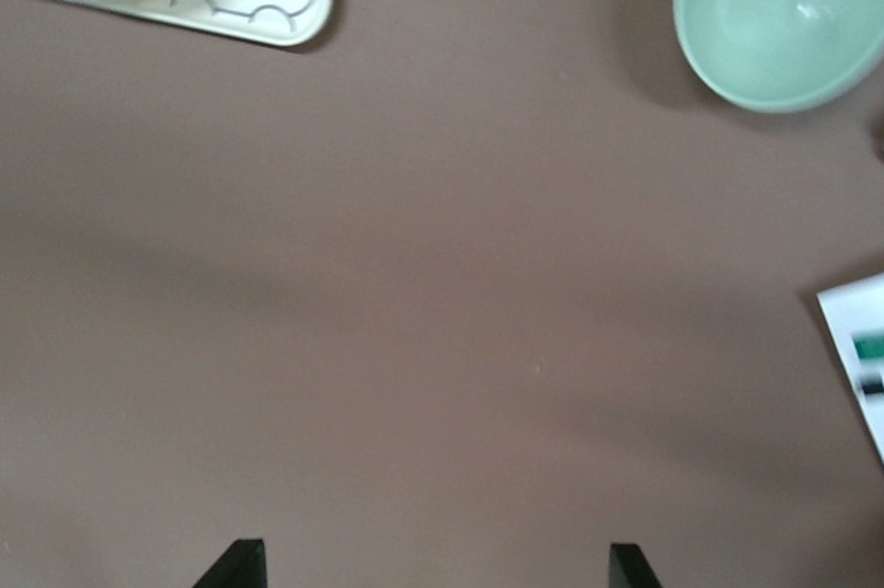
1. State whether the pale green bowl near <777, 47> appears left or right of the gripper.
Right
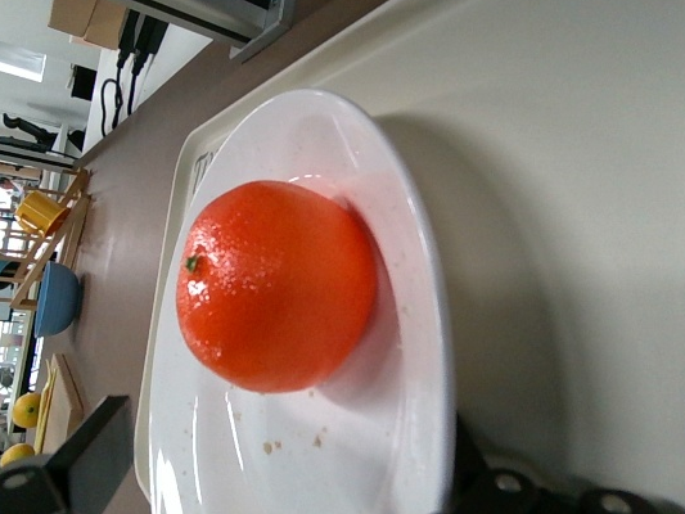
2. State whether the plate near <348, 455> appears left or right of the gripper.
Right
